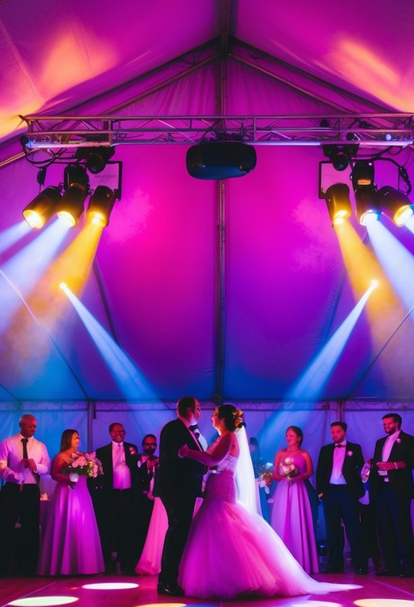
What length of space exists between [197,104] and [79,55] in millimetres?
2270

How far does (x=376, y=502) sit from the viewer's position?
20.2 feet

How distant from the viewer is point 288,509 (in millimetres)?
6493

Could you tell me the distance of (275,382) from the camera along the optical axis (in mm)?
10715

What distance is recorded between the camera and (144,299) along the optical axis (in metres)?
9.40

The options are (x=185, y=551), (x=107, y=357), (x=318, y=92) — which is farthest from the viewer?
(x=107, y=357)

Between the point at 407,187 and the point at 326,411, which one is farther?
the point at 326,411

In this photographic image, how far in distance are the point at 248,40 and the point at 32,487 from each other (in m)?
5.51

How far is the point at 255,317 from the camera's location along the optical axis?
9.64 m

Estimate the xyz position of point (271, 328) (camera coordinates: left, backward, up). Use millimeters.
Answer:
(-995, -9774, -406)

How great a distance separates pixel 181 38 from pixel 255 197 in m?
2.10

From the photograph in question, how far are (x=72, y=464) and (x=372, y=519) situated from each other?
3239 mm

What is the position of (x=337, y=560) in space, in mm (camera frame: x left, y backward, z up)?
(-1378, -6392, -2717)

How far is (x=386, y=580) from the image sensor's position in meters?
5.54

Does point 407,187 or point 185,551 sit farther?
point 407,187

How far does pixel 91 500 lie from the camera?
654cm

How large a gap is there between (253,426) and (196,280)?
3309mm

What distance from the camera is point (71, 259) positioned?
8.84 meters

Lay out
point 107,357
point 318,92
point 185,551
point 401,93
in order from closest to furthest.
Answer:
point 185,551
point 401,93
point 318,92
point 107,357

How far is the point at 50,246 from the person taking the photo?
867 centimetres

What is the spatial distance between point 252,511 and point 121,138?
4187mm

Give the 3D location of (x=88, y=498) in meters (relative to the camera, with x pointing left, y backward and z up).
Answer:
(1.25, -6.50, -2.06)

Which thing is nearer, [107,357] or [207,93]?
[207,93]
